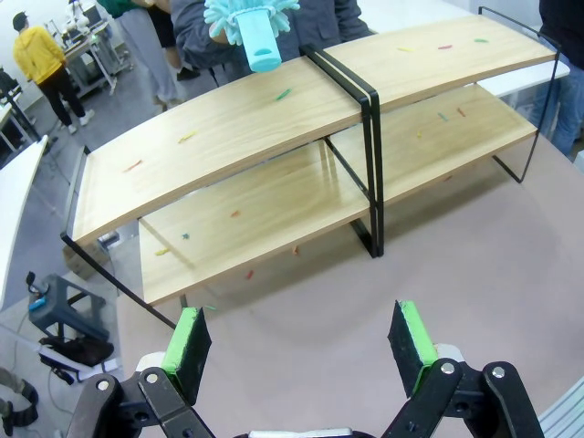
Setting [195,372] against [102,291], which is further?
[102,291]

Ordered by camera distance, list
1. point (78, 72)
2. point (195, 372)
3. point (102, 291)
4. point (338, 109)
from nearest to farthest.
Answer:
point (195, 372) < point (338, 109) < point (102, 291) < point (78, 72)

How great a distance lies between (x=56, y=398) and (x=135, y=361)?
1.509 m

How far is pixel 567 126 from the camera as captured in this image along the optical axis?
44.39 inches

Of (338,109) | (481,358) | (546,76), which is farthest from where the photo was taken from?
(546,76)

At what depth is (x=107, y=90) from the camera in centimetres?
386.5

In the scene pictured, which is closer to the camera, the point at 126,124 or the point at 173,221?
the point at 173,221

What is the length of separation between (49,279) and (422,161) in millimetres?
1828

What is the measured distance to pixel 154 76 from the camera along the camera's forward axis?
247.2 centimetres

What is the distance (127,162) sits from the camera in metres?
0.421

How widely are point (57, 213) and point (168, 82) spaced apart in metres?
1.523

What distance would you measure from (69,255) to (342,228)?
6.043ft

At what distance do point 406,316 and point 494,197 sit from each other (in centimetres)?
66.2

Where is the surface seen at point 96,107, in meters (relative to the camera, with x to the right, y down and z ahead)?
(-2.565, -1.530, 3.623)

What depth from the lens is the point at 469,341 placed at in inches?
19.41

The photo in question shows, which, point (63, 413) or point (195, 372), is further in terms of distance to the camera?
point (63, 413)

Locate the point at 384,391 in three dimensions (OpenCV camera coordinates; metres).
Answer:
(0.151, 0.275, 0.484)

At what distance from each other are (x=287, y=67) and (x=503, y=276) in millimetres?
536

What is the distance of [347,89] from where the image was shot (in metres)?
0.376

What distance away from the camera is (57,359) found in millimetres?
1256

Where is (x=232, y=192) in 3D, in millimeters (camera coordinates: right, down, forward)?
(-110, -57, 599)

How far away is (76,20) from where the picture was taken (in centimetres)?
318.3

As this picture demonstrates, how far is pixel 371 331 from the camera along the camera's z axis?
21.61 inches
